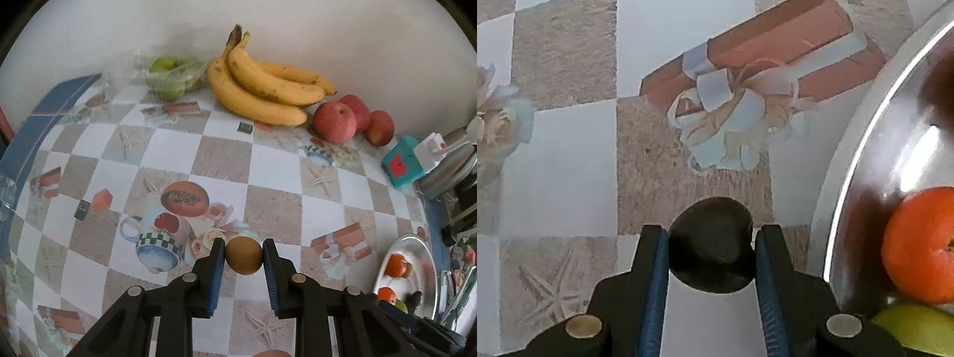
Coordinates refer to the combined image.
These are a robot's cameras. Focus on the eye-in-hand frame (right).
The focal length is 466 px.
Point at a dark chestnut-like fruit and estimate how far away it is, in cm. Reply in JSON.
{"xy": [711, 252], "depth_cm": 11.3}
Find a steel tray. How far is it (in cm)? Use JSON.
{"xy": [868, 129], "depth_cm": 13.9}
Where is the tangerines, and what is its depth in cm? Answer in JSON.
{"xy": [939, 243], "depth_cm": 12.2}
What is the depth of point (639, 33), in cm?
20.9
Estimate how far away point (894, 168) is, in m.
0.15
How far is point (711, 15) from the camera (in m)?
0.20
